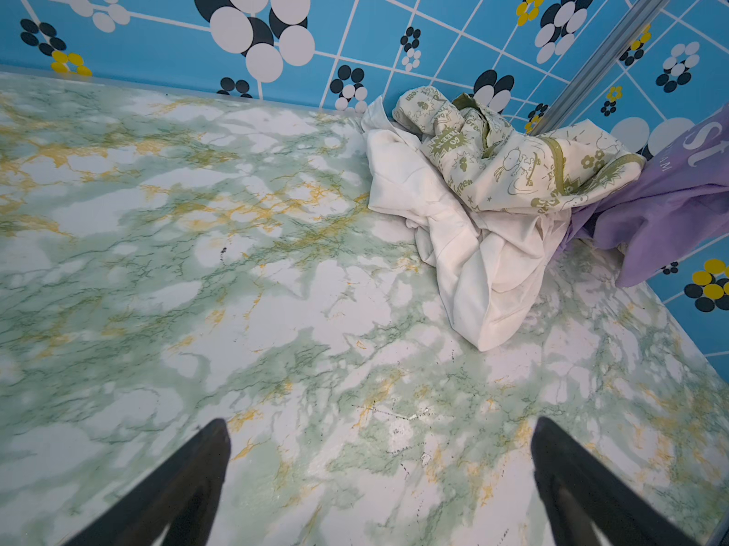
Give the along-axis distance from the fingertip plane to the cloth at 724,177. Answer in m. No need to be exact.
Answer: 0.25 meters
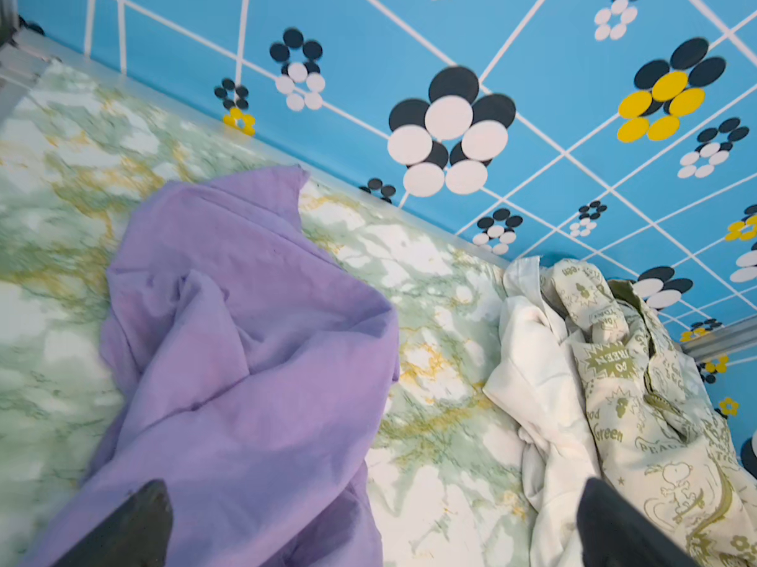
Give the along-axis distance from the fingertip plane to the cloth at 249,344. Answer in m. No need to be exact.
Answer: 0.21 meters
